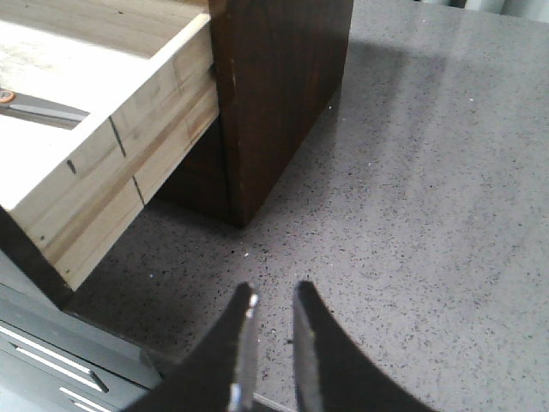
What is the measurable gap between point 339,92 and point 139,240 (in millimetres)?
283

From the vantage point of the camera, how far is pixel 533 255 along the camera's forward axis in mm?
334

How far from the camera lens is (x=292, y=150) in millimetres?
398

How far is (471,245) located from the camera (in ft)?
1.11

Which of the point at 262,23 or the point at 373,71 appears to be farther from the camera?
the point at 373,71

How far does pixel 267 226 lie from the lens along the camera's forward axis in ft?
1.16

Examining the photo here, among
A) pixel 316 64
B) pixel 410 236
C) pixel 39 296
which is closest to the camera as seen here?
pixel 39 296

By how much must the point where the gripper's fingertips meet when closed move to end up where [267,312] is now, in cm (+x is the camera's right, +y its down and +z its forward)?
(-0.8, 5.1, 18.3)

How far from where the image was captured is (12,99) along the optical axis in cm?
26.2

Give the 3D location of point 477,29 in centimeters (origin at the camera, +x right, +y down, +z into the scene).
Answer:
(27.9, -23.4, 59.3)

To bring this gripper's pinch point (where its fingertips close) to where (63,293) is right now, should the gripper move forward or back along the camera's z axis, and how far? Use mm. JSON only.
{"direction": "forward", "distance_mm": 69}

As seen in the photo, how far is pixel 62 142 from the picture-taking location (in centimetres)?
16.6

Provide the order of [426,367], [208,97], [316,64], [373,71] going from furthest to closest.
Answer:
1. [373,71]
2. [316,64]
3. [426,367]
4. [208,97]

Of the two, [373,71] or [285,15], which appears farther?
[373,71]

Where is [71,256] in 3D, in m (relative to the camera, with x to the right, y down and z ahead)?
(-0.089, 0.026, 0.183)

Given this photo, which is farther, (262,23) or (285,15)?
(285,15)

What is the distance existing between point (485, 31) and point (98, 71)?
0.53 meters

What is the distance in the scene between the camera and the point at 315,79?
1.297ft

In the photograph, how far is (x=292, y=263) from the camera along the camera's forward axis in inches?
12.88

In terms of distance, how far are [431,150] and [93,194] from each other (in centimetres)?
33.3

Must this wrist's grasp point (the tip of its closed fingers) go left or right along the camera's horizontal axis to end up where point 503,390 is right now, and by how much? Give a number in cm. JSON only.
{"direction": "right", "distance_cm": 14.0}

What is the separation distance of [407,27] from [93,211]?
1.802 ft

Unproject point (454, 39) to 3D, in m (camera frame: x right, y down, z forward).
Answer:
(0.240, -0.214, 0.576)

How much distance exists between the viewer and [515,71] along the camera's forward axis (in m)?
0.52

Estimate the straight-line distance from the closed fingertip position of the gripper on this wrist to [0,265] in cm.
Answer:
12.0

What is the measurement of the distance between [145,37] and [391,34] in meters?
0.39

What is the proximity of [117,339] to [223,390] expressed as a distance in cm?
25.7
